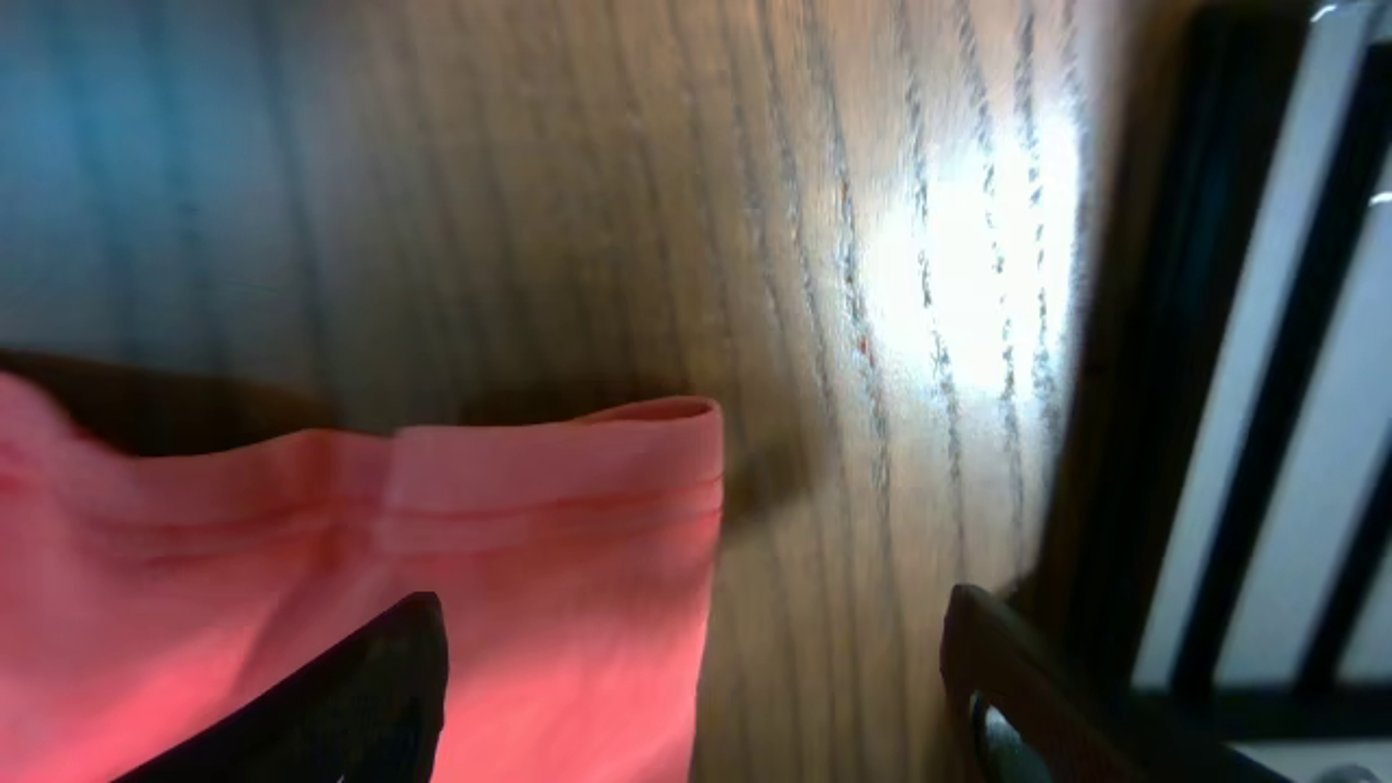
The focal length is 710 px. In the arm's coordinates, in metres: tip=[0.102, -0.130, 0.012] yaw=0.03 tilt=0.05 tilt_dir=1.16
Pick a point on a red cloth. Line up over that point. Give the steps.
Red cloth: at (196, 566)
Going straight down, the gripper lands at: (686, 555)
Error right in the picture ≈ -0.083 m
Error up in the picture ≈ -0.005 m
Picture right, in the arm's axes = (cos(yaw), sin(yaw)) = (cos(0.03), sin(0.03)) = (1.000, 0.030)
Picture up, in the arm's axes = (-sin(yaw), cos(yaw)) = (-0.030, 1.000)
Move = error right × picture right + error up × picture up = -0.083 × (1.000, 0.030) + (-0.005) × (-0.030, 1.000) = (-0.083, -0.007) m
New position = tip + move = (0.102, -0.130) + (-0.083, -0.007) = (0.019, -0.137) m
Distance to move = √((-0.083)² + (-0.007)²) = 0.083 m
Lined up before moving (within 0.02 m)? 0.083 ≥ 0.02, so no
